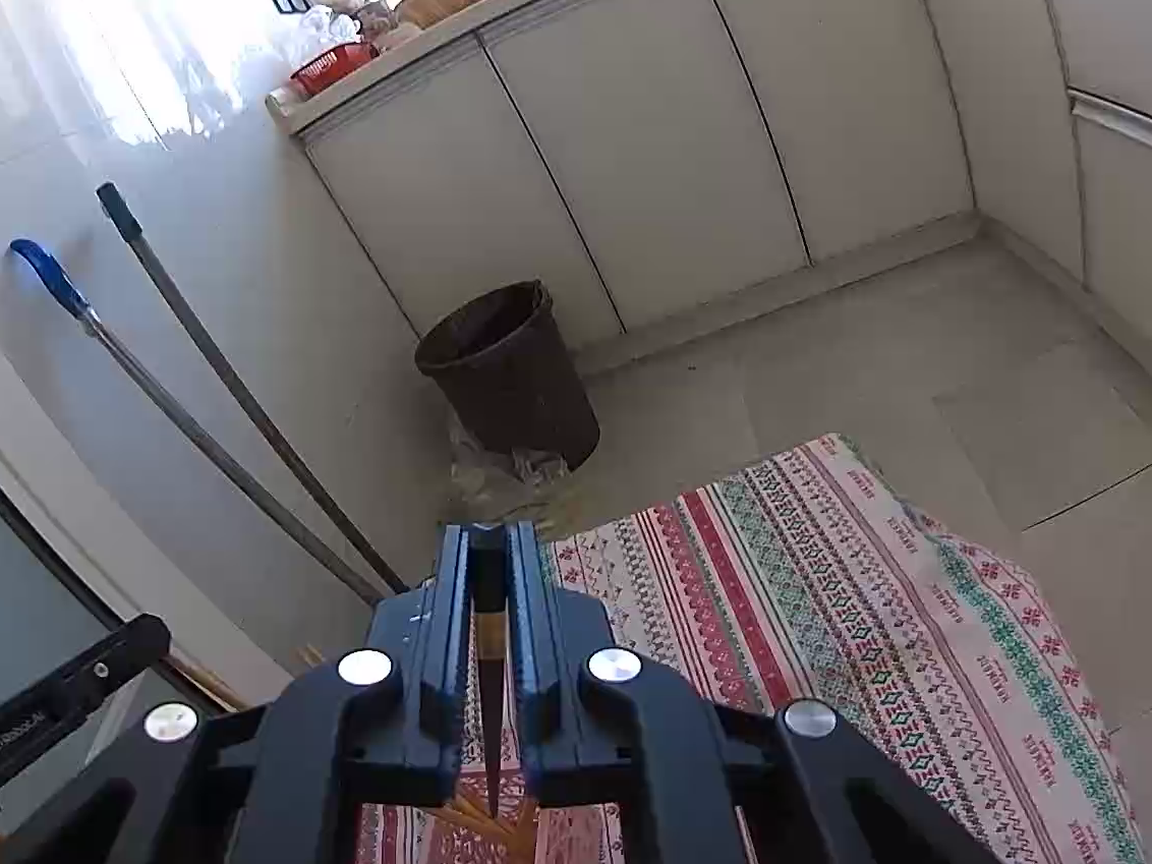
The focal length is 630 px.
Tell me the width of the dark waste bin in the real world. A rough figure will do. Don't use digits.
Two hundred fourteen millimetres.
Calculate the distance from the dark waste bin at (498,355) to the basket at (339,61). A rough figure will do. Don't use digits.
Six hundred eighty-six millimetres.
